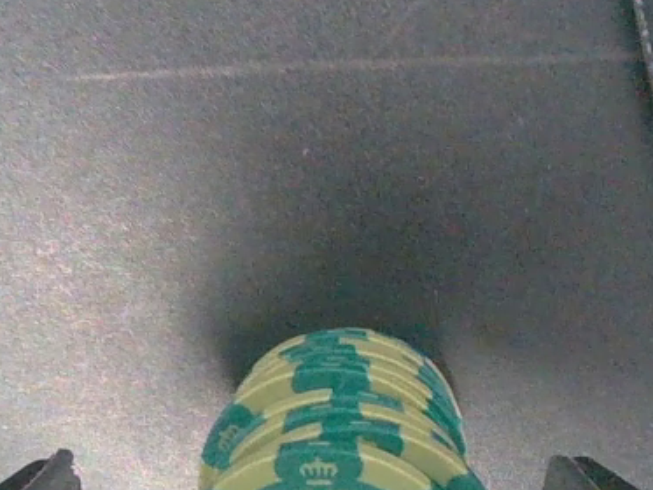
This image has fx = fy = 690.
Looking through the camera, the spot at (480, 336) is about 0.121 m away.
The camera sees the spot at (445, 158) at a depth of 0.114 m.
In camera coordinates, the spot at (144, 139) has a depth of 0.115 m.
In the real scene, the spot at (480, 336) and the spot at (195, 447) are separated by 0.056 m, point to point.
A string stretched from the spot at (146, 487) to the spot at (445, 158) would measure 0.082 m.
